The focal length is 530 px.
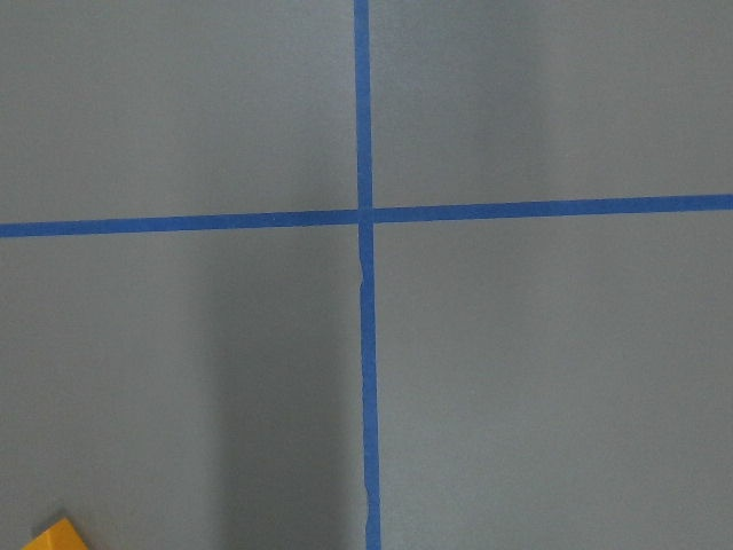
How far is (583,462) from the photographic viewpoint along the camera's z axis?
0.346 m

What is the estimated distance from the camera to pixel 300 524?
14.15 inches

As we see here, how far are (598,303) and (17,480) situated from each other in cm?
42.0

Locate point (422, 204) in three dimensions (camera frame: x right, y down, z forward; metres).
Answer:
(0.036, -0.046, 0.355)

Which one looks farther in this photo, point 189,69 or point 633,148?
point 189,69

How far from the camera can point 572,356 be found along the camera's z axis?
347 mm

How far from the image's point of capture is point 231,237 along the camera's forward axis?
0.365 m

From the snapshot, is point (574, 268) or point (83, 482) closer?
point (574, 268)

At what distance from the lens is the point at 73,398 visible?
1.222ft

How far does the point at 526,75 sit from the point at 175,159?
24.5 cm

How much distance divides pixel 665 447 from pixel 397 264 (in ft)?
0.690

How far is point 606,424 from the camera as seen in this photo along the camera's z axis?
34.5 cm

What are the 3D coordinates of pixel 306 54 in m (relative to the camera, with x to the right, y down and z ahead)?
(-0.042, -0.150, 0.363)

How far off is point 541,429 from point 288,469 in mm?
171

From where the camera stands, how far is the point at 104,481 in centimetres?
37.0

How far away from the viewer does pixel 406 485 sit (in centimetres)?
35.4

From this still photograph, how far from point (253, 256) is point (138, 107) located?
0.134 m

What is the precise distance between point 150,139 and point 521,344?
11.45 inches

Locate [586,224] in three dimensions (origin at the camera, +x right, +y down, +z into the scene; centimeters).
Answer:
(14.3, -3.2, 34.7)

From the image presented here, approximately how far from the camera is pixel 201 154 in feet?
1.207
